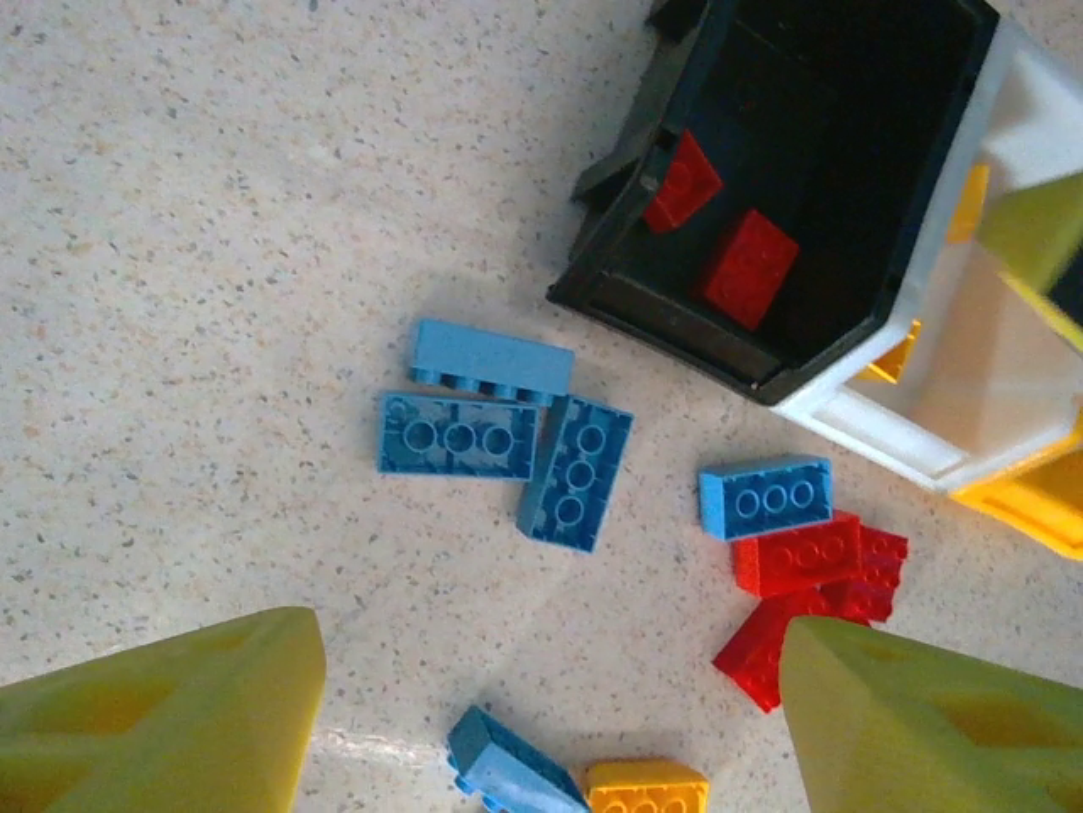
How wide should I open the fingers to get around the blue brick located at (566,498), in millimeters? Around 35 mm.
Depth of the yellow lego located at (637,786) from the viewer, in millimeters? Around 304 mm.
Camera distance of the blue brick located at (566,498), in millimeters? Around 283 mm.
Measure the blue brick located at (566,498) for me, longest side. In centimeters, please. Around 6.2 cm.
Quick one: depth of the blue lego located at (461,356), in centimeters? Around 25.6 cm.
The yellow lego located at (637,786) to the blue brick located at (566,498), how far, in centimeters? Around 14.3 cm.
